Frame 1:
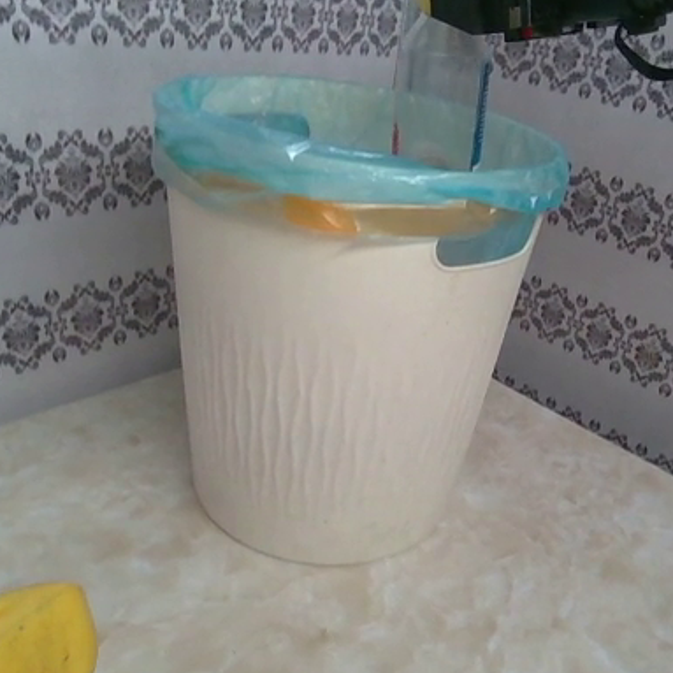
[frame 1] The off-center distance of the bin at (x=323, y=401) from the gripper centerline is 5.4 cm left.
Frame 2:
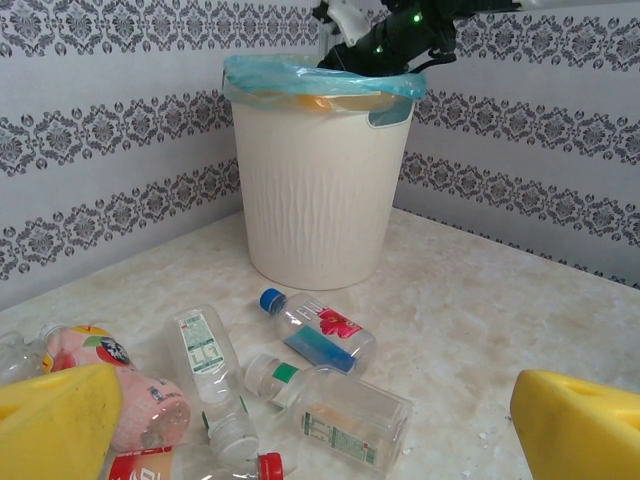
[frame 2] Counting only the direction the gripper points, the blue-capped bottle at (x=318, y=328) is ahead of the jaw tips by 28.2 cm.
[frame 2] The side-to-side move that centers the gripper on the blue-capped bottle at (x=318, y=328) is 0.3 cm right.
